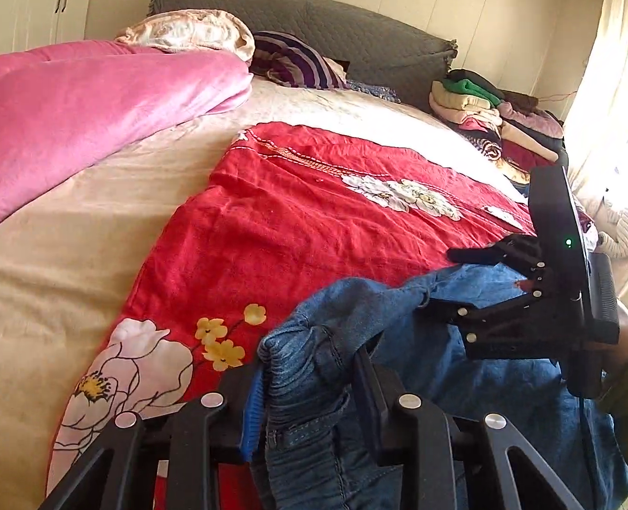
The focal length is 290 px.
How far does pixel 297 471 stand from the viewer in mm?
107

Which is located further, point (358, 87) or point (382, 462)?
point (358, 87)

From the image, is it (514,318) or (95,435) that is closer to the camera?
(95,435)

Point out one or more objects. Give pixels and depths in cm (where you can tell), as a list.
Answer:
- red floral blanket (304, 217): 26.7 cm
- pink quilt (52, 118)
- beige sheet (29, 265)
- striped pillow (295, 63): 117.2 cm

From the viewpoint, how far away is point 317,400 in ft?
0.393

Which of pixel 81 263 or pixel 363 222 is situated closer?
pixel 81 263

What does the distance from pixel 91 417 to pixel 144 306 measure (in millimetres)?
95

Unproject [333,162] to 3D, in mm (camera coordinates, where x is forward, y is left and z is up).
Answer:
(456, -31, 149)

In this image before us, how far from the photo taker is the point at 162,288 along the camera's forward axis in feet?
0.638

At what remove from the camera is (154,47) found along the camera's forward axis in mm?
609

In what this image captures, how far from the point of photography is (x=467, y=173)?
693 mm

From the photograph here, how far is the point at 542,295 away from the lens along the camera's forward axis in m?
0.148

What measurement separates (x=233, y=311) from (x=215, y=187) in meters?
0.154

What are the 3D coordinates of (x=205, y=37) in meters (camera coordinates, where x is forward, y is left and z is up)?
(0.740, 0.364, 0.751)

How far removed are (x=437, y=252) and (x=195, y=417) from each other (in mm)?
307

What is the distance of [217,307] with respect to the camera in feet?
0.650

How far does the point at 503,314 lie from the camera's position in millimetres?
156

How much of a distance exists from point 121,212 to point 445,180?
0.594 m
